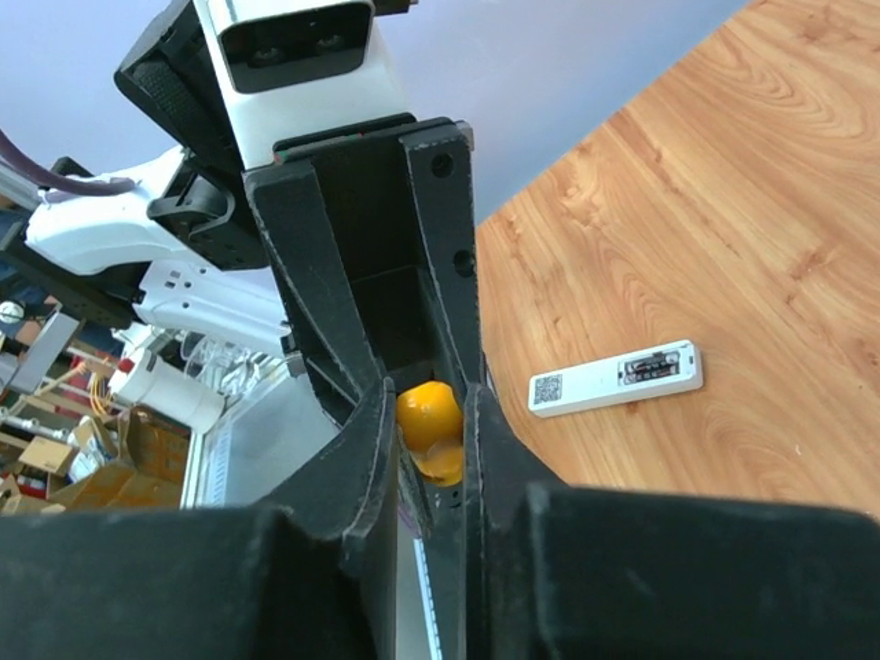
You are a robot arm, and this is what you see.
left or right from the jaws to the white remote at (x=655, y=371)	Right
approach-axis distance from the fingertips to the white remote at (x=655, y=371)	18.9 cm
